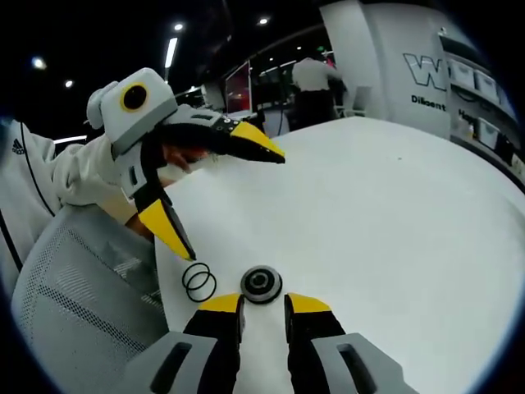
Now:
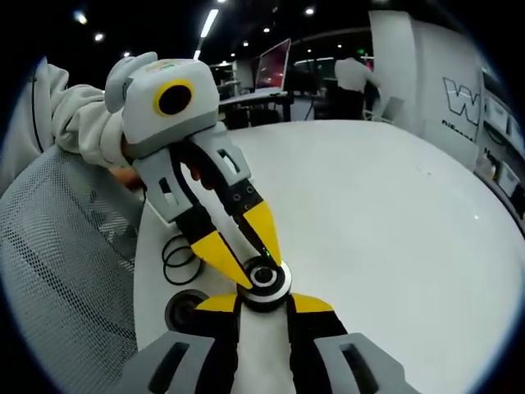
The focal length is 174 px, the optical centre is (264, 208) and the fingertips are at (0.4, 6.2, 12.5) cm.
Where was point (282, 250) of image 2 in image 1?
[272, 256]
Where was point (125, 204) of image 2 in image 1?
[134, 245]
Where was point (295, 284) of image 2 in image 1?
[289, 285]
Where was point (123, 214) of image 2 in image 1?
[135, 255]
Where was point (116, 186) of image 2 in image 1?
[122, 230]
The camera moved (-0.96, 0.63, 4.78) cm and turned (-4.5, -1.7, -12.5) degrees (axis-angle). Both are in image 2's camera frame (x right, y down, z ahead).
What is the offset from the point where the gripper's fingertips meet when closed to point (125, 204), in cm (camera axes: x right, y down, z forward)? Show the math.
Match in image 1: (134, 245)
Lens distortion: too large to triangulate
Depth ≈ 20.9 cm
Right of the camera ≈ -22.1 cm
Down from the camera ≈ -0.6 cm
From the fingertips = (right, down, depth) - fingertips = (-22.1, -0.6, 20.9) - (0.4, 6.2, 12.5) = (-22.5, -6.8, 8.4) cm
Would closing now pinch that exact spot? no
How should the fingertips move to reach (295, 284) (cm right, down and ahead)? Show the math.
Match in image 1: (289, 285)
Lens distortion: too large to triangulate
Depth ≈ 13.3 cm
Right of the camera ≈ 2.6 cm
Down from the camera ≈ 6.3 cm
From the fingertips = (right, down, depth) - fingertips = (2.6, 6.3, 13.3) - (0.4, 6.2, 12.5) = (2.2, 0.1, 0.8) cm
Would closing now pinch that exact spot? maybe
